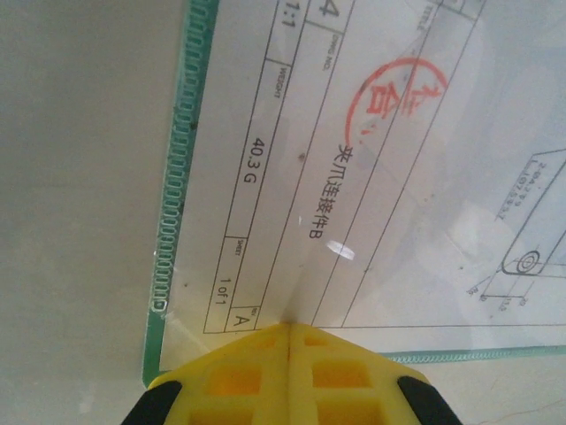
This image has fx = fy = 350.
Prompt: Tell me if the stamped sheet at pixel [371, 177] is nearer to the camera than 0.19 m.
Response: Yes.

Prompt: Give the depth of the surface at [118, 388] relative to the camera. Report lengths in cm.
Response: About 9.2 cm.

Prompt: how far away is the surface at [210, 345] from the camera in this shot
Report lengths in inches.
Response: About 3.6 in.

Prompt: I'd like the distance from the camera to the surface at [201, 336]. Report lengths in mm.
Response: About 88 mm.

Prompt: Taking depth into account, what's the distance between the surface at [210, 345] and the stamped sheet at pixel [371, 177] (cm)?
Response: About 5.9 cm.

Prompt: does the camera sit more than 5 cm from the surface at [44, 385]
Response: Yes.

